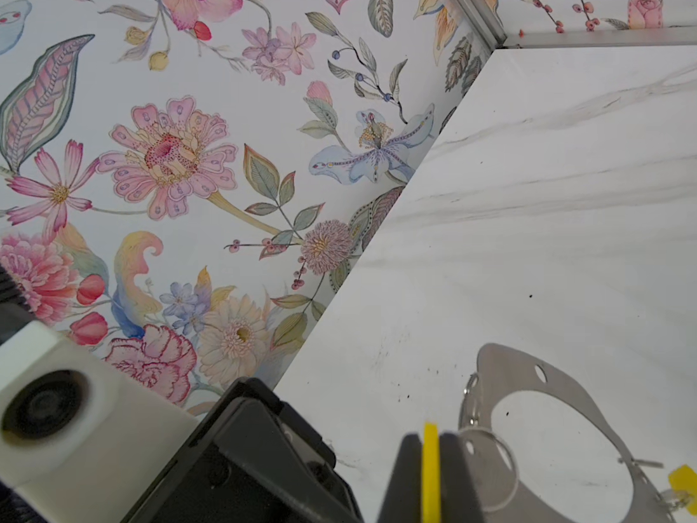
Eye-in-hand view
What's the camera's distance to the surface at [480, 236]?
about 51.6 cm

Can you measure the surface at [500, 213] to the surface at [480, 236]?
about 3.7 cm

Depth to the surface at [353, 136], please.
about 68.3 cm

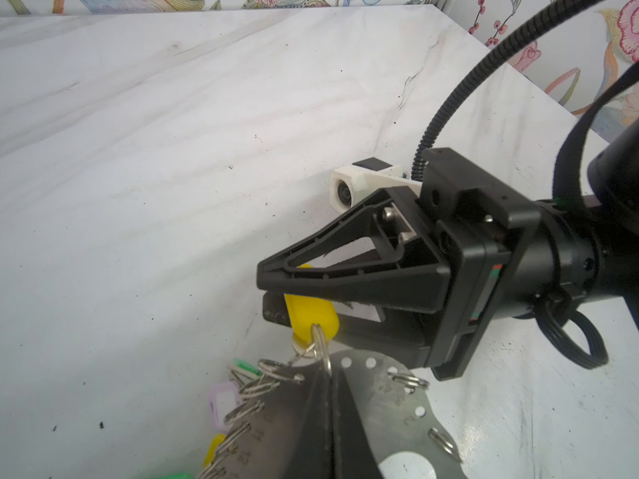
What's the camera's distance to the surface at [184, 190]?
about 24.5 cm

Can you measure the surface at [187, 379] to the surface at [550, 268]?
about 21.0 cm

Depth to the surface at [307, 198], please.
about 26.7 cm

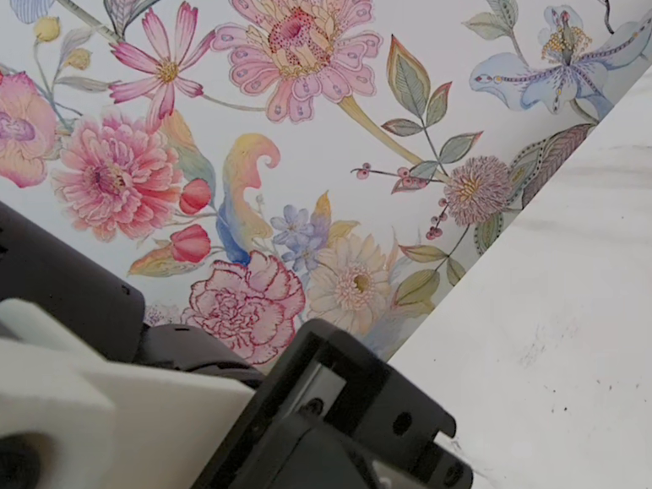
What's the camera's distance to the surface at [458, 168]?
about 66.7 cm

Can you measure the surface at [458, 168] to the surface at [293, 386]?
about 55.2 cm

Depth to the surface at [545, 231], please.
about 58.1 cm

